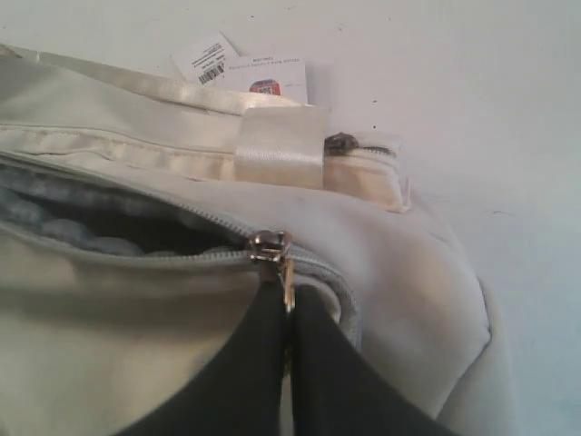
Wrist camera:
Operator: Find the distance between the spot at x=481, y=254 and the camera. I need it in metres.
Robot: Approx. 0.306 metres.
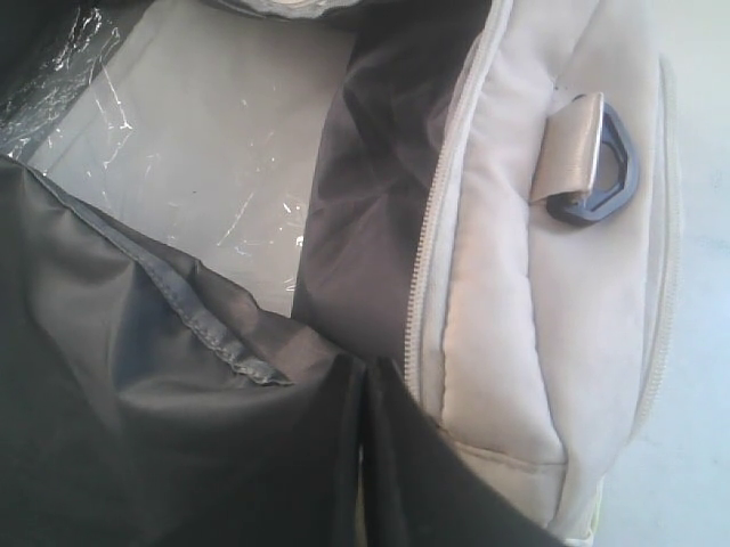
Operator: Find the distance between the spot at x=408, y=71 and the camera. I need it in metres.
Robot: Approx. 0.271 metres.
